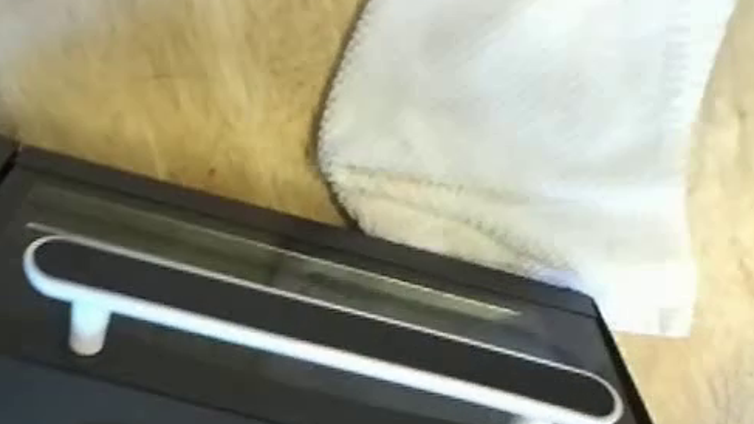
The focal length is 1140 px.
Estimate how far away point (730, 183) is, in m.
0.55
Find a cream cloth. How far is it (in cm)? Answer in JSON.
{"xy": [511, 104], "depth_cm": 52.9}
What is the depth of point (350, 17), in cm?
52.9
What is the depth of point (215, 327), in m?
0.37
